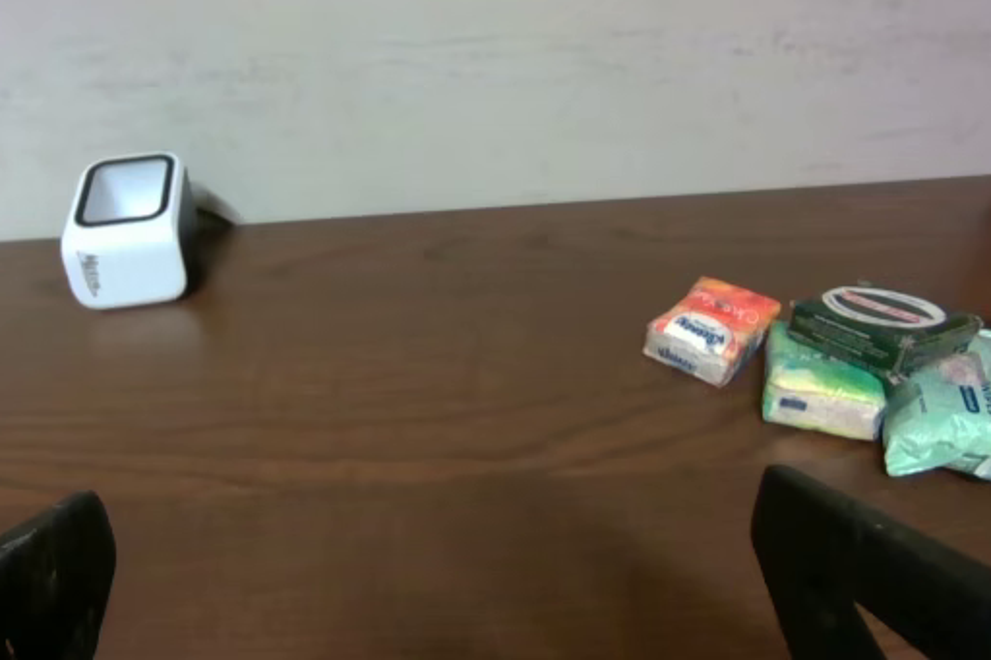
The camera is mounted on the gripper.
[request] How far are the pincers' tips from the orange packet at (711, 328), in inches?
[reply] 12.6 inches
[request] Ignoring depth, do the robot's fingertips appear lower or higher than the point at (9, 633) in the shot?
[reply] higher
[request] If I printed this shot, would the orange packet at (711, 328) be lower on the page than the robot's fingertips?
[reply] no
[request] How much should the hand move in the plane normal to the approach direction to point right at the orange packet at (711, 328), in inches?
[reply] 6.6 inches to the right and 3.5 inches down
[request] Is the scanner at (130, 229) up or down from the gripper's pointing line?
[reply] down
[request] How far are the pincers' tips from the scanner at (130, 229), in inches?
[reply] 16.7 inches
